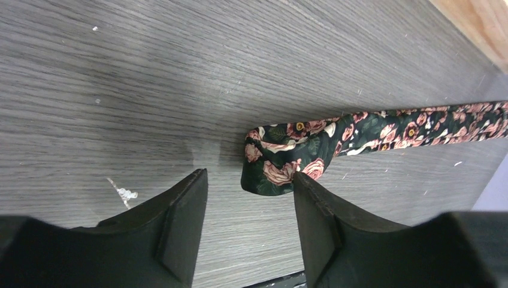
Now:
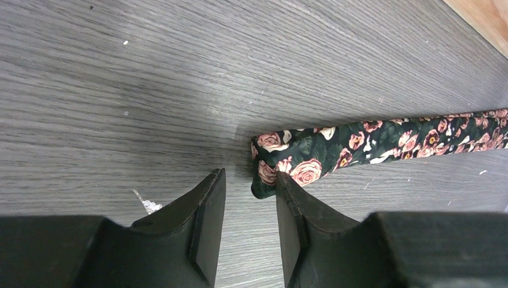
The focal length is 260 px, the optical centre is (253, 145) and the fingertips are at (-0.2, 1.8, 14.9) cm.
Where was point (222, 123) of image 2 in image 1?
[198, 113]
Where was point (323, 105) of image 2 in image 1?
[301, 96]
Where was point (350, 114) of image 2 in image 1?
[329, 106]
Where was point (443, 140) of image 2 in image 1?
[422, 133]
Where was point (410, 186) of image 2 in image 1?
[388, 176]
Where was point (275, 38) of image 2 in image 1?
[252, 28]
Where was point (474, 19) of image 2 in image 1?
[452, 14]
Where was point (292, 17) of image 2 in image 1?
[270, 7]
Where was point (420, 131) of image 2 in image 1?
[401, 124]
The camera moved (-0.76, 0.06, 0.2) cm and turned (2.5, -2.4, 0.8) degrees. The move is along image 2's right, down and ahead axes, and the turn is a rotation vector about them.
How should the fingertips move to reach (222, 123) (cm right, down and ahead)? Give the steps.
Same point in image 1: (198, 113)
Lens distortion: small
With the camera's turn undone = (198, 113) rotated by (-2.5, 2.4, -0.8) degrees = (209, 125)
Parallax in x = 209 - 222 = -13 px
Pixels from centre = 209 - 253 = -44 px
Depth = (focal length * move right - pixels from centre * move ahead) / parallax = (260 * (-0.76) - (-44) * 0.2) / (-13) = (-197.6 - (-8.8)) / (-13) = -188.8 / (-13) = 14.5 cm
Right of the camera = (x - centre x) * depth / focal length = (222 - 253) * 14.5 / 260 = -1.7 cm
Down from the camera = (y - centre y) * depth / focal length = (123 - 145) * 14.5 / 260 = -1.2 cm
Offset = (right, down, depth) - fingertips = (-1.7, -1.2, 14.5) - (-0.2, 1.8, 14.9) = (-1.5, -3.0, -0.4) cm
Between the fingers? no
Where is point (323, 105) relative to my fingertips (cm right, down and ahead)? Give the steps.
Same point in image 1: (301, 96)
Lens distortion: small
With the camera's turn undone = (301, 96) rotated by (-2.5, 2.4, -0.8) degrees = (311, 107)
Parallax in x = 311 - 323 = -12 px
Pixels from centre = 311 - 253 = 58 px
Depth = (focal length * move right - pixels from centre * move ahead) / parallax = (260 * (-0.76) - 58 * 0.2) / (-12) = (-197.6 - 11.6) / (-12) = -209.2 / (-12) = 17.4 cm
Right of the camera = (x - centre x) * depth / focal length = (323 - 253) * 17.4 / 260 = 4.7 cm
Down from the camera = (y - centre y) * depth / focal length = (105 - 145) * 17.4 / 260 = -2.7 cm
Offset = (right, down, depth) - fingertips = (4.7, -2.7, 17.4) - (-0.2, 1.8, 14.9) = (4.9, -4.5, 2.5) cm
Between the fingers? no
